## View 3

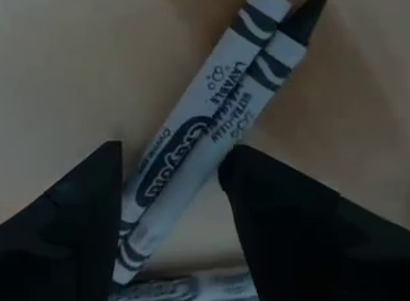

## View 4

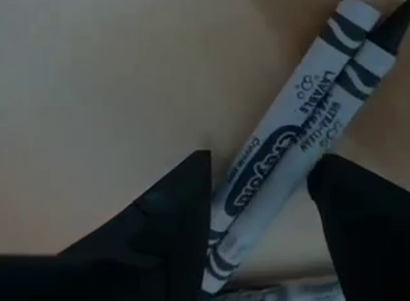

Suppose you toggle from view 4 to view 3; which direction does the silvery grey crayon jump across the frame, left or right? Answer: left
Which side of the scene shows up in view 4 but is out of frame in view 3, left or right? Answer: left
